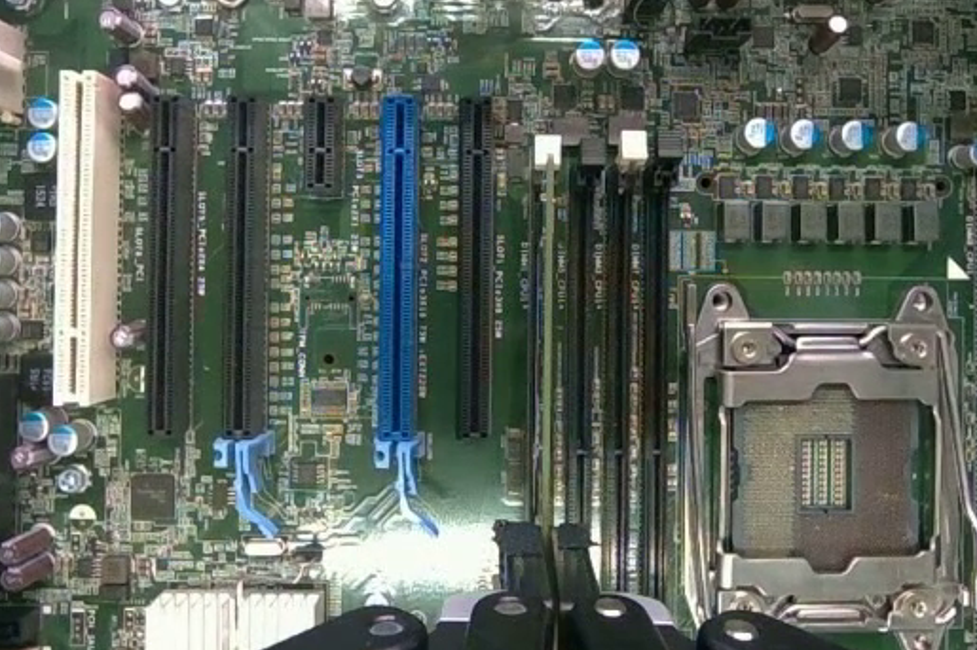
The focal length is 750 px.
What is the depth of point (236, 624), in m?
0.192
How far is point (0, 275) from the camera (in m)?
0.197
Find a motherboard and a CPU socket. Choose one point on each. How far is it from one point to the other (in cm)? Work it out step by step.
Motherboard: pixel (556, 300), depth ~ 20.4 cm
CPU socket: pixel (826, 497), depth ~ 20.1 cm
Gap across the image ~ 9.0 cm
Depth gap = 20.4 - 20.1 = 0.3 cm
Straight-line distance = sqrt(gap across the image**2 + depth gap**2) = sqrt(9.0**2 + 0.3**2) = 9.0 cm
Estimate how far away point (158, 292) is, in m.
0.197
